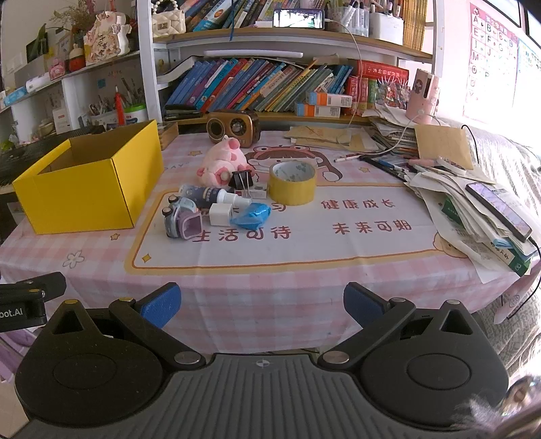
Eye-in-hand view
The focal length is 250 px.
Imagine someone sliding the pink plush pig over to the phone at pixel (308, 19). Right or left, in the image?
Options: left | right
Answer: right
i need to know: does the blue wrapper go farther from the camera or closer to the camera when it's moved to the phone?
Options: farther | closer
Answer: farther
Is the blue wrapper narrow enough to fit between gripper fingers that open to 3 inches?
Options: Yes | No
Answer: Yes
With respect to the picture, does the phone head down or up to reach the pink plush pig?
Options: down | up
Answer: down
